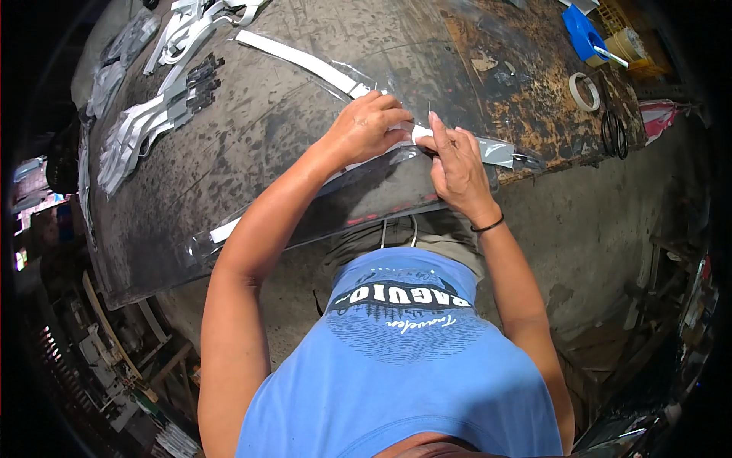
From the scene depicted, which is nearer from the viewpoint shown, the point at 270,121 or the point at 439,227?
the point at 270,121

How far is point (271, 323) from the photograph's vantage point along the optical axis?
141.0 centimetres

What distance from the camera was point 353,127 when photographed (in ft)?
0.920

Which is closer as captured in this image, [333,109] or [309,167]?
[309,167]

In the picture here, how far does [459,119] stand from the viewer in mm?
331

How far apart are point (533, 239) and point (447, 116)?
114.5cm

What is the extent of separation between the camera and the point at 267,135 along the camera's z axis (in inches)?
14.66

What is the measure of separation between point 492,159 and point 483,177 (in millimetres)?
45

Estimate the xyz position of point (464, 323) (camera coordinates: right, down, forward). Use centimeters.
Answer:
(11.0, 10.3, 23.9)

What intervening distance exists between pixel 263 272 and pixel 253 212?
8.1 centimetres

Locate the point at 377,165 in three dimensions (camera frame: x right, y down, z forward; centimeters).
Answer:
(1.5, -10.9, 36.4)

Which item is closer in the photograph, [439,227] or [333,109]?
[333,109]

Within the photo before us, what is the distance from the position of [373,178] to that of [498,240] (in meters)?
0.219

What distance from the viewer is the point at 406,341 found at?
0.740 ft

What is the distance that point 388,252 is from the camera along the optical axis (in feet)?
1.521

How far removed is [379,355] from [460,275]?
12.35 inches

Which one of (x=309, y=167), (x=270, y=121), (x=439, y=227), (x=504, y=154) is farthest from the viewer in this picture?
(x=439, y=227)

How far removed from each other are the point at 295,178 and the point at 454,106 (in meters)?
0.277

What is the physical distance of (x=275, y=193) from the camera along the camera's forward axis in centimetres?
28.1

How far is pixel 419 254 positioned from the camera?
46.1 cm

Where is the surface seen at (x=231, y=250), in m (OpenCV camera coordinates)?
(-0.174, 0.022, 0.261)

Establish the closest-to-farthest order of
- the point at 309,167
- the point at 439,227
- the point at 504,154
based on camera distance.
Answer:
the point at 309,167 < the point at 504,154 < the point at 439,227

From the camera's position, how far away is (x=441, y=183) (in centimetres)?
32.2
